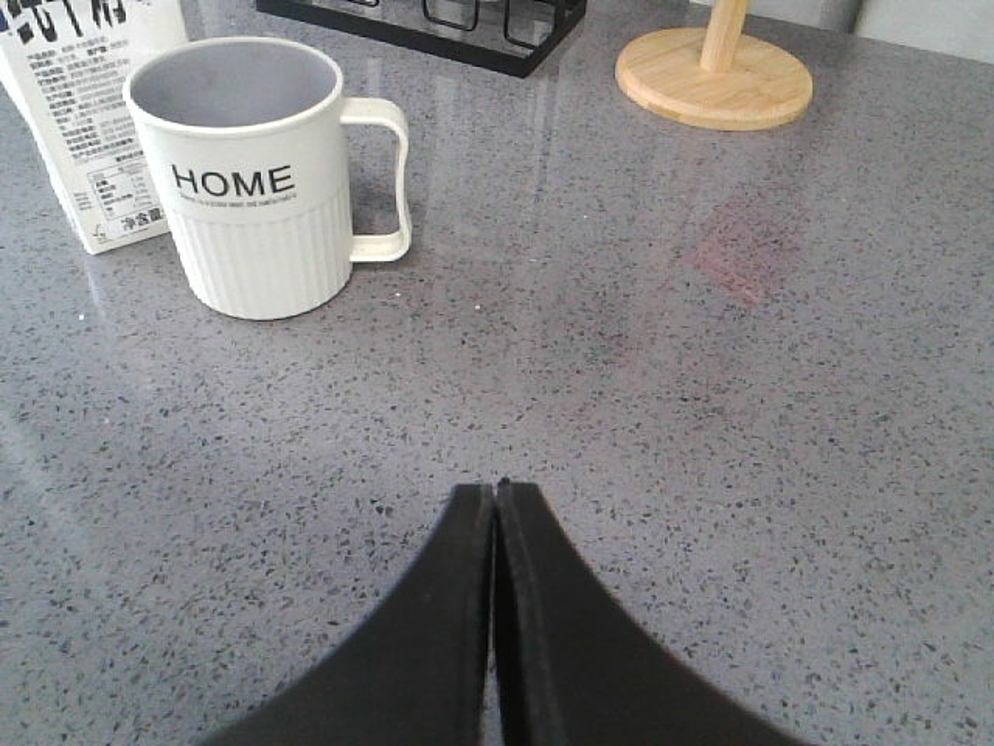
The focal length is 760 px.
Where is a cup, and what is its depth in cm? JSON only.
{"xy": [258, 171], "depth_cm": 29.3}
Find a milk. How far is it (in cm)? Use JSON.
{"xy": [90, 109], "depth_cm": 32.5}
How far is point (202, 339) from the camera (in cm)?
33.5
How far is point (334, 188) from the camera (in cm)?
32.3
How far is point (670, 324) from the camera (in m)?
0.36
